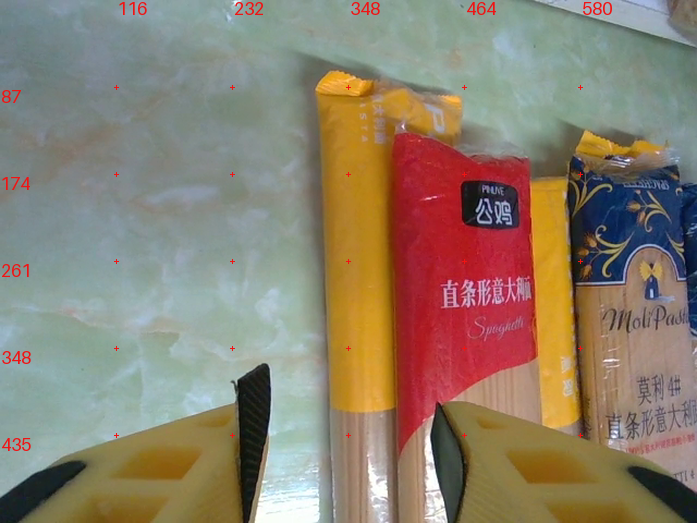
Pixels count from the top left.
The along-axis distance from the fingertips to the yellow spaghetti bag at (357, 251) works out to 101 millimeters.
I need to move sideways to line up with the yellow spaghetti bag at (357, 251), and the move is 1 millimeter right.
